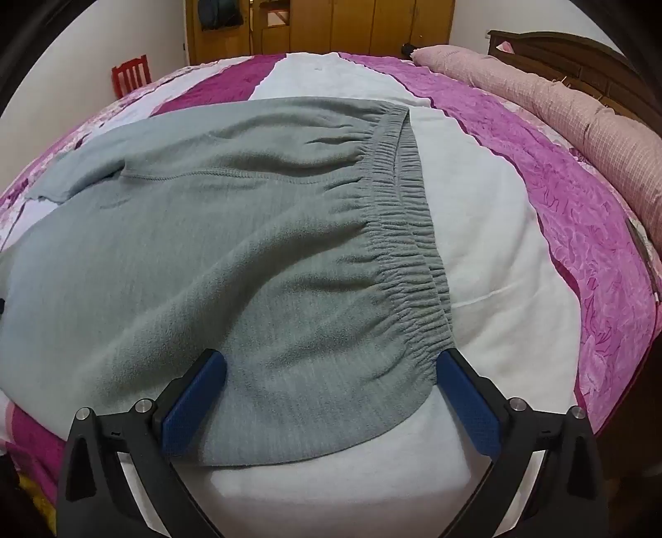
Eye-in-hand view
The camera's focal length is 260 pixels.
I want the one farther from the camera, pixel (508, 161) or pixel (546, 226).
pixel (508, 161)
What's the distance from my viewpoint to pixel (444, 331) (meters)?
0.104
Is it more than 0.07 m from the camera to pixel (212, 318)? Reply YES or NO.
YES.
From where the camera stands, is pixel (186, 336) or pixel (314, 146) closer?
pixel (186, 336)
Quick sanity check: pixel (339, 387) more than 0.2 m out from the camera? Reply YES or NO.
NO.
